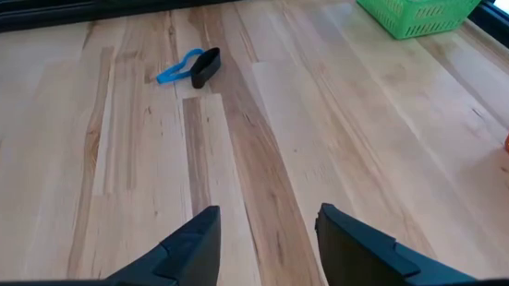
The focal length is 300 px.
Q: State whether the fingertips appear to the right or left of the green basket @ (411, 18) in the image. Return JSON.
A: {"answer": "left"}
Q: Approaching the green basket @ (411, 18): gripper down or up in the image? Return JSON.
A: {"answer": "up"}
